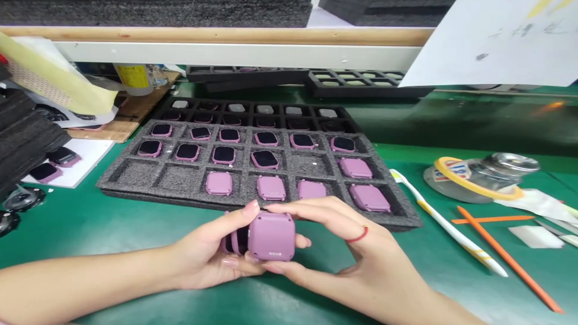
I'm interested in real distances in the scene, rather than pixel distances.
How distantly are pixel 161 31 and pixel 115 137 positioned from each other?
0.923 ft

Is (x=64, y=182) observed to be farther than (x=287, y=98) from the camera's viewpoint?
No

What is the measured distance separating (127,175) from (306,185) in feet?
0.919

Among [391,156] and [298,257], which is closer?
[298,257]

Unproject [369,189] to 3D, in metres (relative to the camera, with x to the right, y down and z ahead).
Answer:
(0.103, 0.050, 0.342)

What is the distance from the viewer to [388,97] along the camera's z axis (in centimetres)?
67.5

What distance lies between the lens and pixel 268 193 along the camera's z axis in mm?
282

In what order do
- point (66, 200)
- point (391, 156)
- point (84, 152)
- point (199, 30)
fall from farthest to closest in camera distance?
1. point (391, 156)
2. point (84, 152)
3. point (66, 200)
4. point (199, 30)

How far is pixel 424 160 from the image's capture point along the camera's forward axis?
50.2 centimetres

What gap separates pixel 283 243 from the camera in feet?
0.568

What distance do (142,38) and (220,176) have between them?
10.12 inches

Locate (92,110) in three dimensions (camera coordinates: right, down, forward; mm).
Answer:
(-332, -121, 228)

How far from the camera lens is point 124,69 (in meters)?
0.327

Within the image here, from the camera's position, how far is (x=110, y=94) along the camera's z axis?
21.0 cm

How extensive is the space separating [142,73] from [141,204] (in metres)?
0.423

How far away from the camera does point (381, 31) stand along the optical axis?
230 millimetres

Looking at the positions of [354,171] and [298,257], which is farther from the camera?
[354,171]

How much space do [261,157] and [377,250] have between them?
205 millimetres

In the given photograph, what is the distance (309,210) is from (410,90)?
675 millimetres

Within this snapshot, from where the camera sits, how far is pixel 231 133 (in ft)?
1.179

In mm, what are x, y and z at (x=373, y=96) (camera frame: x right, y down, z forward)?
(221, -253, 654)

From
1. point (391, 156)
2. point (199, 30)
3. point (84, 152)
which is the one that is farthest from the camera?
point (391, 156)

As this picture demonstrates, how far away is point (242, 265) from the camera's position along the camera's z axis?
0.170m
